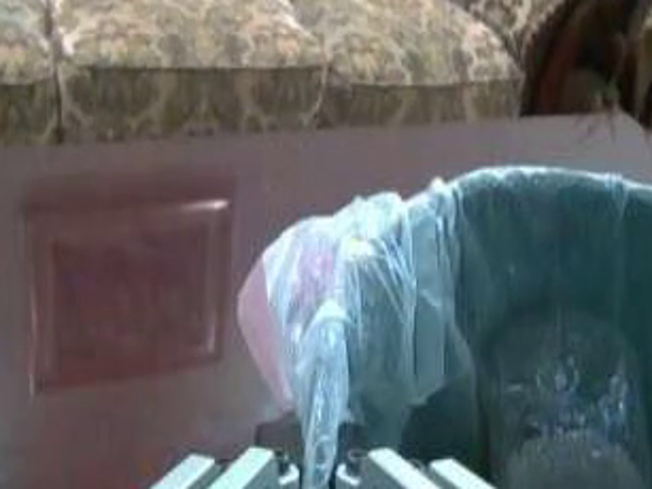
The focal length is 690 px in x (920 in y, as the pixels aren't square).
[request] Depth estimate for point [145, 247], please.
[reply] It's 84.7 centimeters away.
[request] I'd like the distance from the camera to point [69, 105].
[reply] Roughly 129.1 centimeters.
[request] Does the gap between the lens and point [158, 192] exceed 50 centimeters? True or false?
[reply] True.
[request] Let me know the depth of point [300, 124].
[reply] Maybe 148.0 centimeters.
